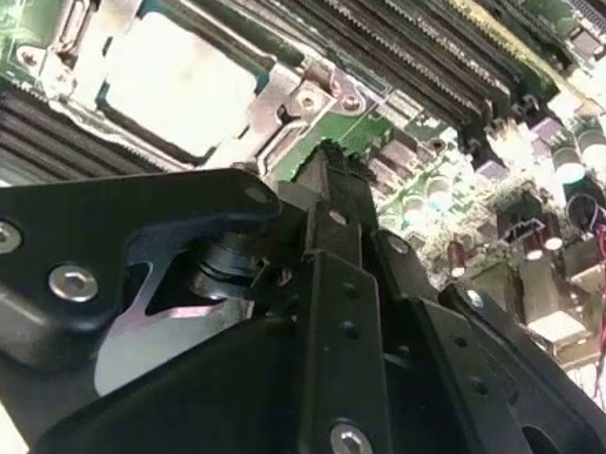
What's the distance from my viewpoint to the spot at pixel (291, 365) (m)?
0.077
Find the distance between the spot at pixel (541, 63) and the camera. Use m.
0.147
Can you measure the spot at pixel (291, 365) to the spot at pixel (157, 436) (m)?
0.022
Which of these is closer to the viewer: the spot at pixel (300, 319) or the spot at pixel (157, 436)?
spot at pixel (157, 436)
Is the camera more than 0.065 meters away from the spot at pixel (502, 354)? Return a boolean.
true
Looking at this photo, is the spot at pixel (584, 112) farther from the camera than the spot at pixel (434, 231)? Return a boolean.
false
